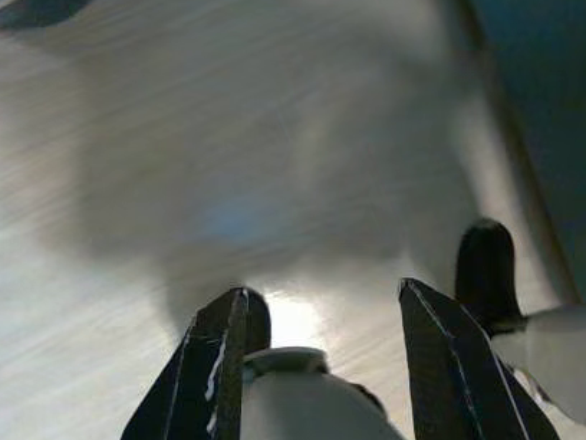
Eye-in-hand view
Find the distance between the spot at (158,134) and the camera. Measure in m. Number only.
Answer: 0.584
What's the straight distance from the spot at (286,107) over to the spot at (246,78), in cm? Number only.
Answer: 5.1
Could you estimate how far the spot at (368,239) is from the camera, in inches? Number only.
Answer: 24.7
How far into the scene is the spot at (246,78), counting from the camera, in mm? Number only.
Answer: 599
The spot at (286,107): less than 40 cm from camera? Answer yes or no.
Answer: No
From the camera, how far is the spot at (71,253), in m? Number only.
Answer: 0.572
